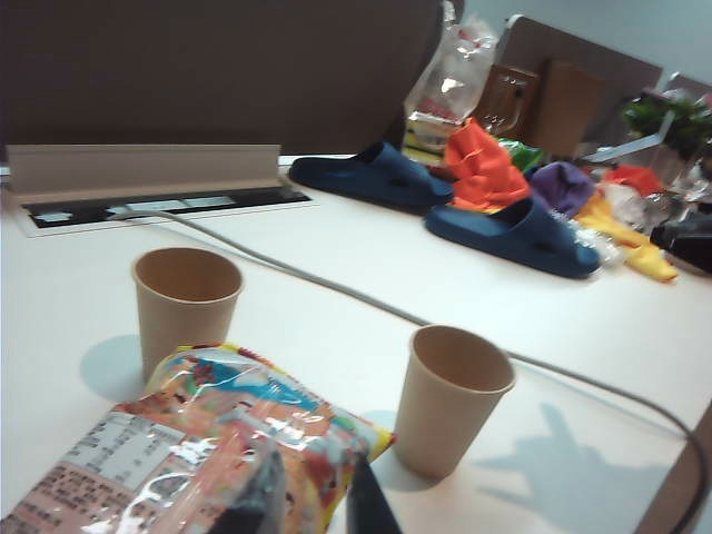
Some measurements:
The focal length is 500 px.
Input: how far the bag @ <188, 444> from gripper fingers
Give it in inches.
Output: 5.6
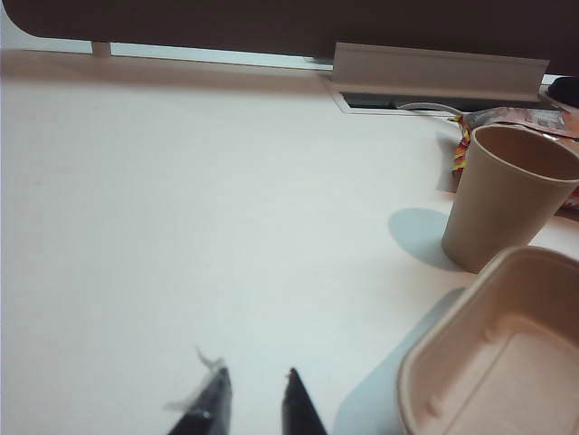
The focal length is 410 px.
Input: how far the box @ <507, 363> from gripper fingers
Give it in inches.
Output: 8.4
